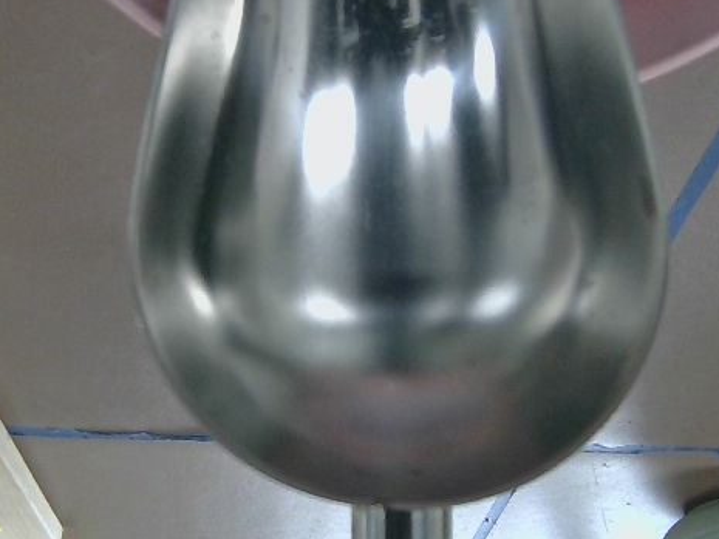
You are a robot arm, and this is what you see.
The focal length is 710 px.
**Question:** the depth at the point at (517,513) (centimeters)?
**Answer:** ~55.3 centimeters

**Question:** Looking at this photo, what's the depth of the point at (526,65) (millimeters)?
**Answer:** ~100 millimeters

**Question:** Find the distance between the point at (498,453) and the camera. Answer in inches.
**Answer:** ~4.0 inches

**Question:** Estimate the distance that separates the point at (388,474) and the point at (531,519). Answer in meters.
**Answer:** ~0.507 meters

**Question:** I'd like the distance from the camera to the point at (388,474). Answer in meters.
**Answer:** ~0.100 meters

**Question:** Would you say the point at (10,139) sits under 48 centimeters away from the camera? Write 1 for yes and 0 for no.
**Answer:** 1

